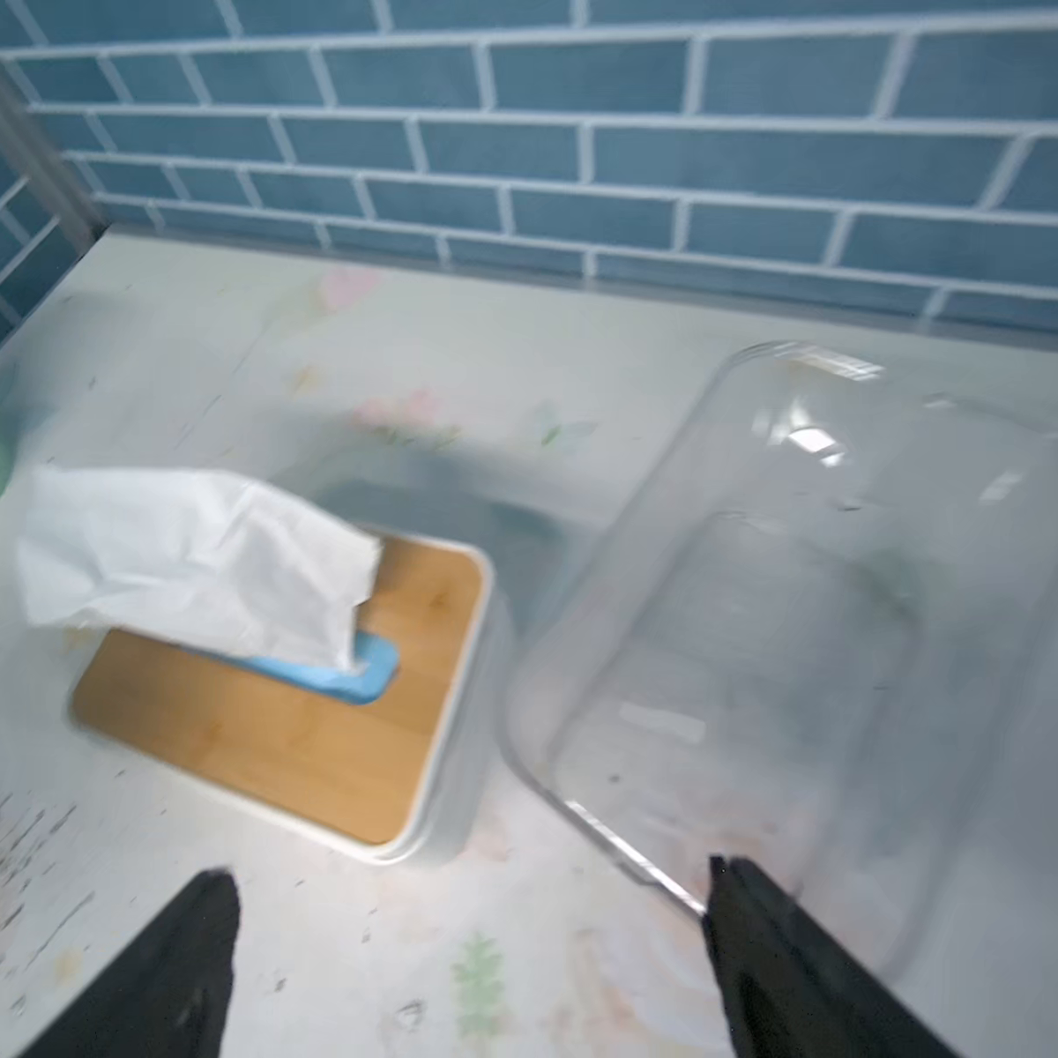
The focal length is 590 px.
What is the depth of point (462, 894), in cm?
26.3
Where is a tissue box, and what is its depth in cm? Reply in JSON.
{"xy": [364, 777], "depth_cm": 22.4}
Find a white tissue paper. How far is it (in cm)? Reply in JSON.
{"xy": [199, 560], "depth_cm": 21.4}
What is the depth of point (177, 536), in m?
0.215
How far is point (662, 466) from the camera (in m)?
0.344
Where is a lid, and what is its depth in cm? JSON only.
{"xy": [776, 666], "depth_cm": 28.0}
